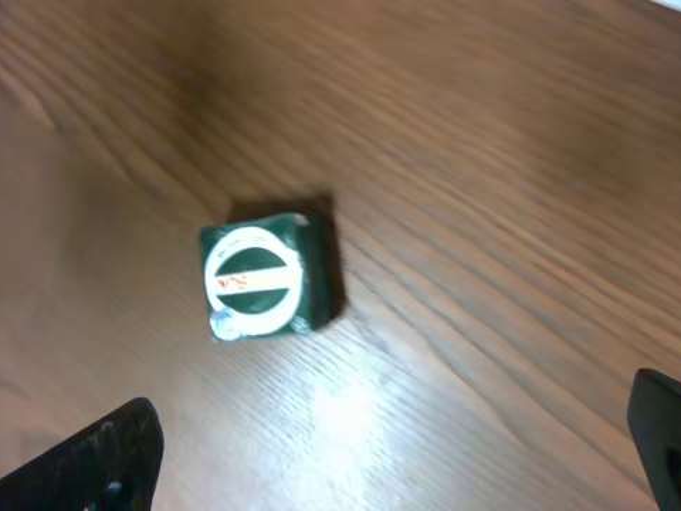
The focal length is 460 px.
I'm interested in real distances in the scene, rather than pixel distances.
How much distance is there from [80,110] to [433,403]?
29.1 cm

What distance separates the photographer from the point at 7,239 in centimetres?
35.0

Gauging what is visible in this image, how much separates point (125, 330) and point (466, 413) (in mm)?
223

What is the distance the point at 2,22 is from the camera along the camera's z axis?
1.105 feet

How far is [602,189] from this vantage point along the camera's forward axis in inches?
7.88

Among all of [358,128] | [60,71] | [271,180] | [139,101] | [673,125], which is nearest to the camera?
[673,125]

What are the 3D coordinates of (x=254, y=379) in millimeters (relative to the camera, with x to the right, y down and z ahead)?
(-50, 74, 278)

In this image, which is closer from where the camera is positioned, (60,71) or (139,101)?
(139,101)

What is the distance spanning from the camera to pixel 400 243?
0.782 ft

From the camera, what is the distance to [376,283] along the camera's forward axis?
0.24m

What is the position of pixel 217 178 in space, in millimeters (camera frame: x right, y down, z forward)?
(-72, -46, 278)

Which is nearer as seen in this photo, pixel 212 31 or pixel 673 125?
pixel 673 125

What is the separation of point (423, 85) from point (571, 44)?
0.07m

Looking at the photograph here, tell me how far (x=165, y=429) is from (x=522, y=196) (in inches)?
10.30

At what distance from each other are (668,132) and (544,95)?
0.06m

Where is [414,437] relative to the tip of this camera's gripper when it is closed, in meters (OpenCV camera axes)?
(0.032, 0.063, 0.148)

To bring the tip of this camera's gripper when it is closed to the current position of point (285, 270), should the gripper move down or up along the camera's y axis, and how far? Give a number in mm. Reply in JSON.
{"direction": "up", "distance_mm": 27}

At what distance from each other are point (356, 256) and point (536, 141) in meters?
0.11

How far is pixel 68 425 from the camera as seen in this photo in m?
0.34

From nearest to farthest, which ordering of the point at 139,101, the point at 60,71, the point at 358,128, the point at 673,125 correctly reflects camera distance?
the point at 673,125 → the point at 358,128 → the point at 139,101 → the point at 60,71

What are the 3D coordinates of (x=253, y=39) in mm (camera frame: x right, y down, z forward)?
(-49, -122, 263)

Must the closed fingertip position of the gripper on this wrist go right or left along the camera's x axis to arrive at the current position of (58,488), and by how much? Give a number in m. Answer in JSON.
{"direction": "left", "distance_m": 0.048}

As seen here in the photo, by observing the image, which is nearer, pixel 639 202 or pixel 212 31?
pixel 639 202

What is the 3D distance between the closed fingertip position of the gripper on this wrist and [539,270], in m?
0.15

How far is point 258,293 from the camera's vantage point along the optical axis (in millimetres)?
245

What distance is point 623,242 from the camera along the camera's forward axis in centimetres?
19.8

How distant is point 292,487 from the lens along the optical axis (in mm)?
274
